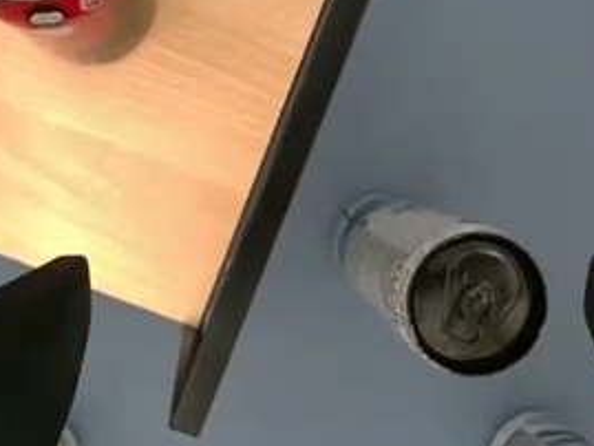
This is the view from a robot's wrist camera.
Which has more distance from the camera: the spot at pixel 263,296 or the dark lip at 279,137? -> the spot at pixel 263,296
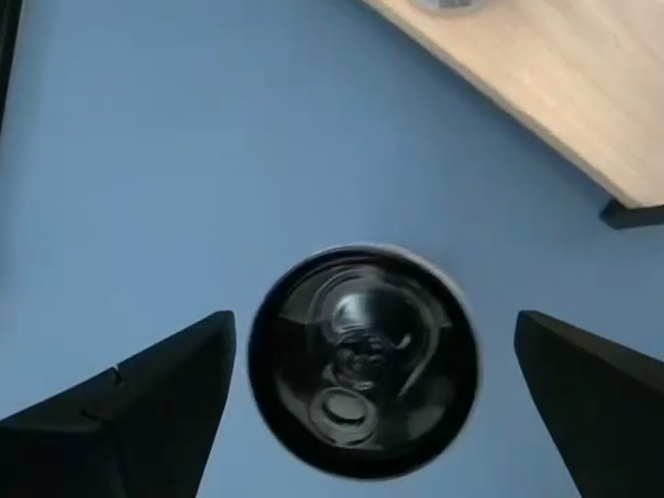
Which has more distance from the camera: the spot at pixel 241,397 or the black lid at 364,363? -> the spot at pixel 241,397
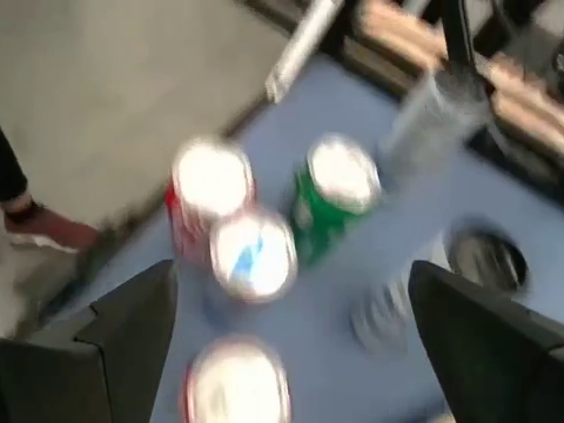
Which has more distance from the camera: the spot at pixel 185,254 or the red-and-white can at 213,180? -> the spot at pixel 185,254
